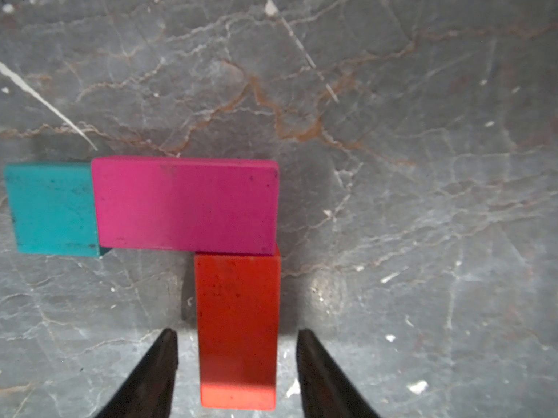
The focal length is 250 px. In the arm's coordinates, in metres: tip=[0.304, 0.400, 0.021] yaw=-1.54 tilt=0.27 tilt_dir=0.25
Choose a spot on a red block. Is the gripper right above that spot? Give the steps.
Red block: at (237, 282)
Spot straight below the gripper: (244, 340)
Offset right in the image ≈ -0.002 m
Offset up in the image ≈ 0.026 m
Image right, in the arm's axes = (cos(yaw), sin(yaw)) = (cos(-1.54), sin(-1.54)) = (0.031, -1.000)
Image up, in the arm's axes = (-sin(yaw), cos(yaw)) = (1.000, 0.031)
Move = offset right · image right + offset up · image up = -0.002 · (0.031, -1.000) + 0.026 · (1.000, 0.031) = (0.026, 0.003) m
Target = tip + move = (0.304, 0.400) + (0.026, 0.003) = (0.330, 0.403) m
Length of the move = √(0.026² + 0.003²) = 0.026 m
Lined up (within 0.02 m)? 0.026 ≥ 0.02, so no
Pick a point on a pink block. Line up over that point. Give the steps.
Pink block: at (169, 203)
Spot straight below the gripper: (244, 340)
Offset right in the image ≈ -0.025 m
Offset up in the image ≈ 0.051 m
Image right, in the arm's axes = (cos(yaw), sin(yaw)) = (cos(-1.54), sin(-1.54)) = (0.031, -1.000)
Image up, in the arm's axes = (-sin(yaw), cos(yaw)) = (1.000, 0.031)
Move = offset right · image right + offset up · image up = -0.025 · (0.031, -1.000) + 0.051 · (1.000, 0.031) = (0.050, 0.027) m
Target = tip + move = (0.304, 0.400) + (0.050, 0.027) = (0.354, 0.427) m
Length of the move = √(0.050² + 0.027²) = 0.057 m
Lined up before moving (within 0.02 m)? 0.057 ≥ 0.02, so no
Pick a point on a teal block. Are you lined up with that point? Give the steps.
Teal block: at (50, 188)
Spot straight below the gripper: (244, 340)
Offset right in the image ≈ -0.064 m
Offset up in the image ≈ 0.055 m
Image right, in the arm's axes = (cos(yaw), sin(yaw)) = (cos(-1.54), sin(-1.54)) = (0.031, -1.000)
Image up, in the arm's axes = (-sin(yaw), cos(yaw)) = (1.000, 0.031)
Move = offset right · image right + offset up · image up = -0.064 · (0.031, -1.000) + 0.055 · (1.000, 0.031) = (0.053, 0.066) m
Target = tip + move = (0.304, 0.400) + (0.053, 0.066) = (0.357, 0.466) m
Length of the move = √(0.053² + 0.066²) = 0.085 m
Lined up (within 0.02 m)? 0.085 ≥ 0.02, so no
